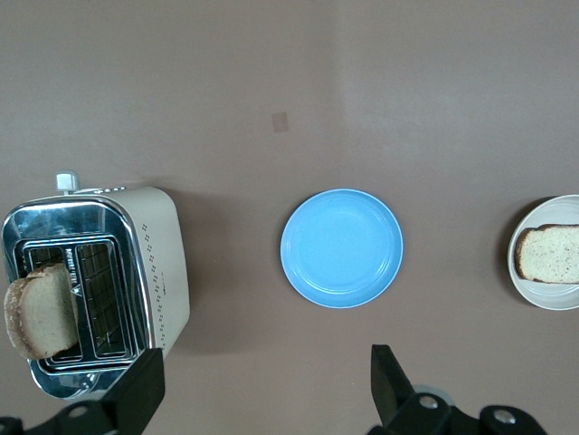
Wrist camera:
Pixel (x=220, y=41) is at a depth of 530 millimetres.
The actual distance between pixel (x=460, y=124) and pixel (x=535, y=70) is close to 141 millimetres.
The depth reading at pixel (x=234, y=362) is 618 millimetres.
